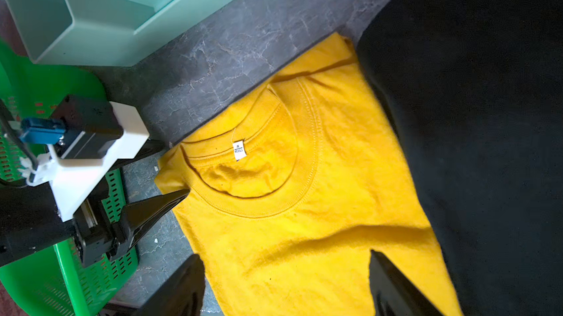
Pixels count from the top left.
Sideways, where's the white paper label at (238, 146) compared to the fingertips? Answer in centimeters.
left 4.5
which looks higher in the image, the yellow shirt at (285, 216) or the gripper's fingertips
the yellow shirt at (285, 216)
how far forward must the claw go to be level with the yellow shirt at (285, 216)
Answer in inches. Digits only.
4.2
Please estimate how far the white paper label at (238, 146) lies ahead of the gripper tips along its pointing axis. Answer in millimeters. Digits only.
134
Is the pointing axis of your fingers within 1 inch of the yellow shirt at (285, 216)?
no
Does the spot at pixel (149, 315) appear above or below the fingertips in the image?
below
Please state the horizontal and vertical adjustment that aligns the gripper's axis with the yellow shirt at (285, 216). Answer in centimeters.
right 0.1 and down 7.6
